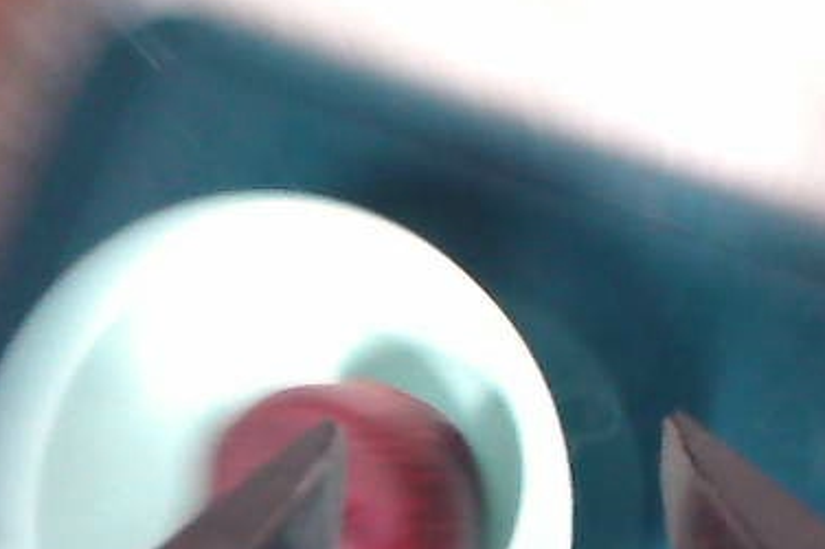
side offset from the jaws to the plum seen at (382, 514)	2.4 cm to the left
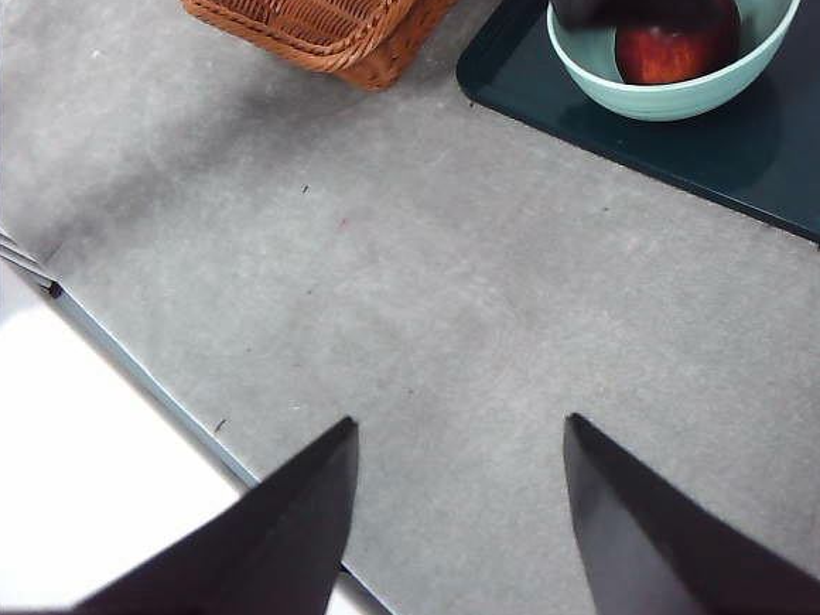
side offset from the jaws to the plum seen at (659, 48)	9.9 cm to the right
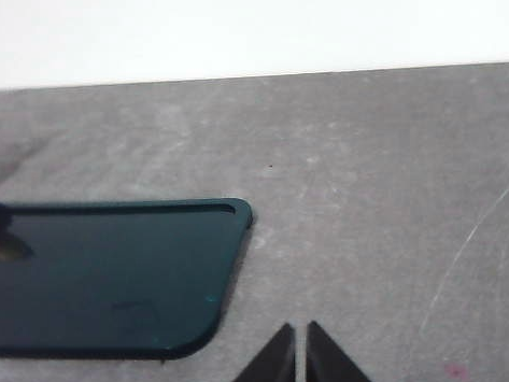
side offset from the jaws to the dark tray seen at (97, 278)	13.9 cm to the left
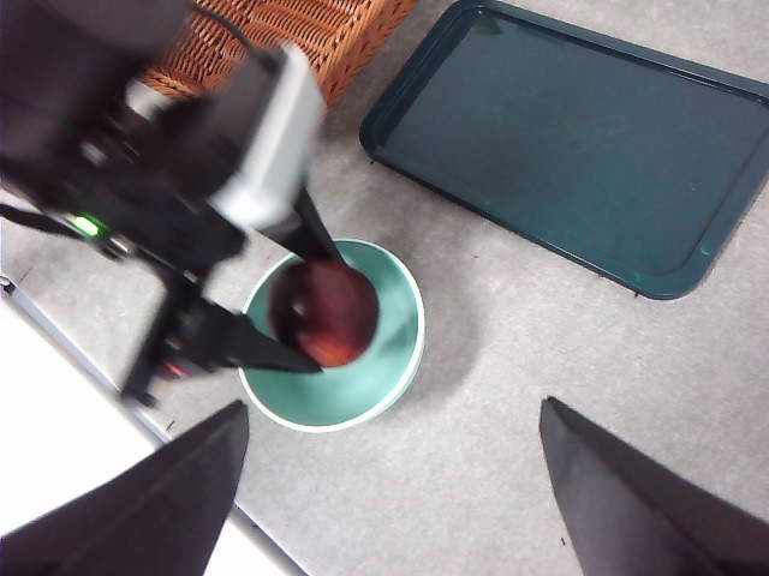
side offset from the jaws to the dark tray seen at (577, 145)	12.7 cm to the right
